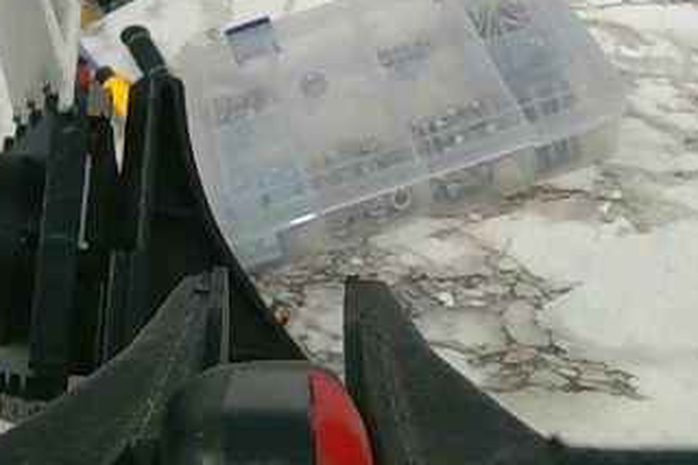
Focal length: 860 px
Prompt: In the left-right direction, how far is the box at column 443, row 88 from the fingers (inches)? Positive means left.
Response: -2.4

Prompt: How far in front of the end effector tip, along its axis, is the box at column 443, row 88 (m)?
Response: 0.230

